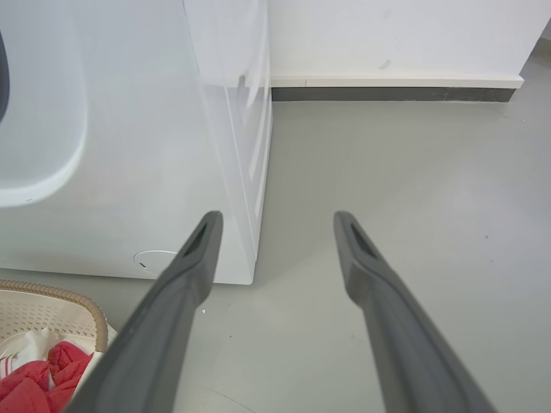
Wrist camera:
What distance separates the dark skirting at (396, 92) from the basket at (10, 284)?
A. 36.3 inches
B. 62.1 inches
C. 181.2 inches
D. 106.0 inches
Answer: A
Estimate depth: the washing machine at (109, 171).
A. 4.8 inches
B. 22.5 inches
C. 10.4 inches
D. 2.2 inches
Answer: C
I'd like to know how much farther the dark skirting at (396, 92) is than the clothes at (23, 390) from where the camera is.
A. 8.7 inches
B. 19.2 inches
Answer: B
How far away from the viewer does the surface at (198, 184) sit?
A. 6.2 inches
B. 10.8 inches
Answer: B
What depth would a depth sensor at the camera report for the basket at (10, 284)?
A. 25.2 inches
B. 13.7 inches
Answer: B
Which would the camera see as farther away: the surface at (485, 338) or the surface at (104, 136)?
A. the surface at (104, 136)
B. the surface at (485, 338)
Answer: B
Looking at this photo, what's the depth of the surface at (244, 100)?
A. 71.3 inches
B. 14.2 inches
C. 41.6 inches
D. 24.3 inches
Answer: B
